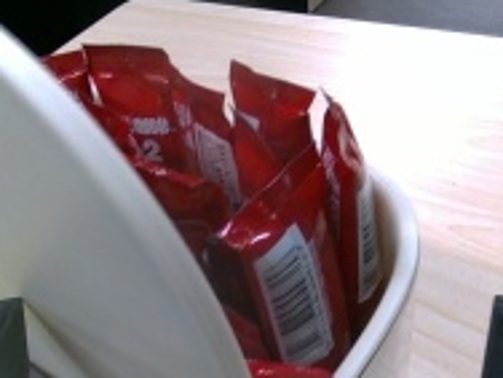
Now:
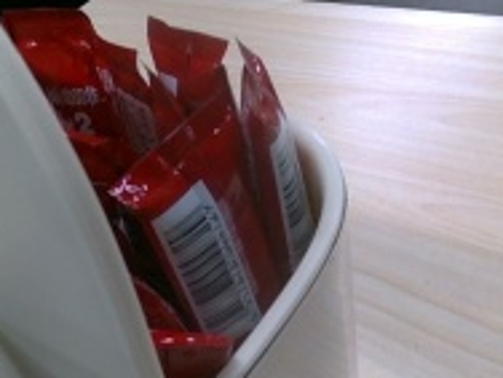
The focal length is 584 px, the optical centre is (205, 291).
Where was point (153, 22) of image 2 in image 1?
[236, 66]
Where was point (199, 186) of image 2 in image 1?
[293, 229]
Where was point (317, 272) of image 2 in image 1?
[397, 310]
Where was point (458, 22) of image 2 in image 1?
[484, 45]
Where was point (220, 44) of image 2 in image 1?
[308, 94]
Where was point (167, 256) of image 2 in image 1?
[262, 292]
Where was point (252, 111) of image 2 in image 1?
[340, 158]
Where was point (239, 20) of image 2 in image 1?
[267, 34]
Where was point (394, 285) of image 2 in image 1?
[423, 304]
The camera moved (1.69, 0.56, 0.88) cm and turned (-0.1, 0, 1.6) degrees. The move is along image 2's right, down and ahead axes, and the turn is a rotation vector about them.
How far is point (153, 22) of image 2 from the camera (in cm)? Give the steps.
Match in image 1: (236, 66)
Lens distortion: small
Corrected for the turn = (236, 66) rotated by (0.1, 0, -1.6) degrees = (230, 64)
Shift in x = 230 − 153 = 77 px
Pixels from centre = 230 − 205 = 25 px
Depth = (focal length × move right − pixels from centre × move ahead) ÷ shift = (584 × 1.69 − 25 × 0.88) ÷ 77 = (986.96 − 22) ÷ 77 = 964.96 ÷ 77 = 12.5 cm
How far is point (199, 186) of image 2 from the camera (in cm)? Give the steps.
Match in image 1: (293, 229)
Lens distortion: small
Corrected for the turn = (293, 229) rotated by (0.1, 0, -1.6) degrees = (291, 226)
Shift in x = 291 − 199 = 92 px
Pixels from centre = 291 − 205 = 86 px
Depth = (focal length × move right − pixels from centre × move ahead) ÷ shift = (584 × 1.69 − 86 × 0.88) ÷ 92 = (986.96 − 75.68) ÷ 92 = 911.28 ÷ 92 = 9.9 cm
